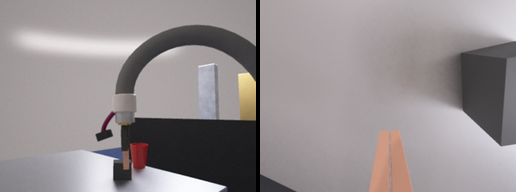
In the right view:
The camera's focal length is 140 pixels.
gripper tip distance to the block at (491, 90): 76 millimetres
